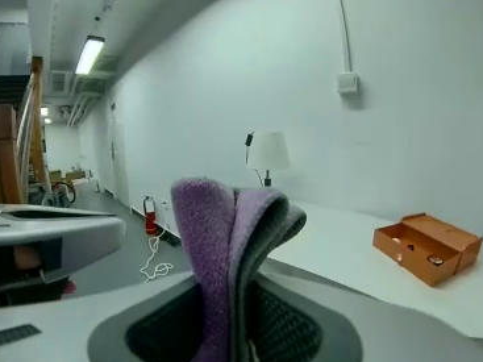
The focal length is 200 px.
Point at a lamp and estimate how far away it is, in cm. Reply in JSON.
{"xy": [269, 150], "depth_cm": 88.2}
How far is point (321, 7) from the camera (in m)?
0.780
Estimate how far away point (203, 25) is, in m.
1.382
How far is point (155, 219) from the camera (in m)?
2.363
